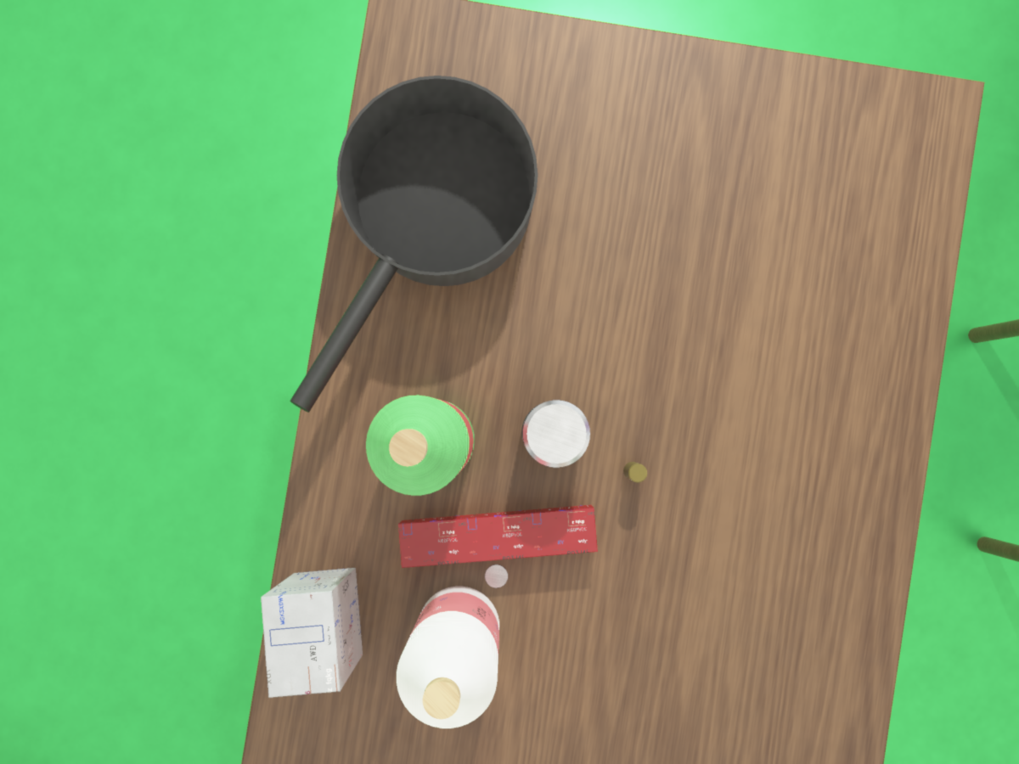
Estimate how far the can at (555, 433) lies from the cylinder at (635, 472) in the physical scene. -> Roughly 12 centimeters.
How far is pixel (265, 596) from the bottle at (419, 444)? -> Somewhere around 26 centimeters.
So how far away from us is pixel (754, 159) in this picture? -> Pixel (754, 159) sits about 121 centimeters away.
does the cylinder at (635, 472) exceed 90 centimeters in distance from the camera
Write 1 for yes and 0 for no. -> 1
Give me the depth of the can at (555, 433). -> Its depth is about 108 centimeters.
